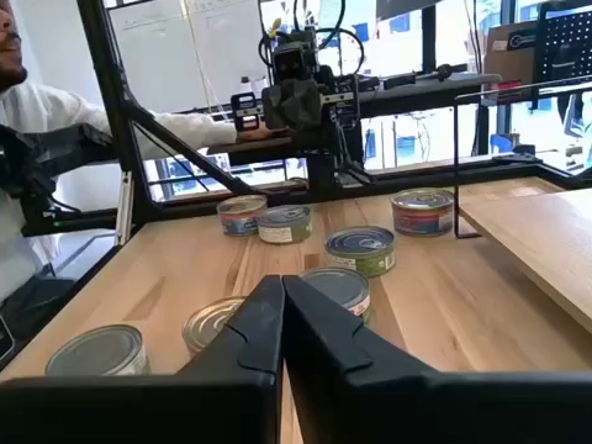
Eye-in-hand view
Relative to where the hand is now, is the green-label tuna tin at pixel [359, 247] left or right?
Right, as far as I can tell.
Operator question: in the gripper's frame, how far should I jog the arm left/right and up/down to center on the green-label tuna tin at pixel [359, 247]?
Move the gripper 12.2 cm to the right and 13.4 cm down.
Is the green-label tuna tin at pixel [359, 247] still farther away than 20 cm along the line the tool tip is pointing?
Yes
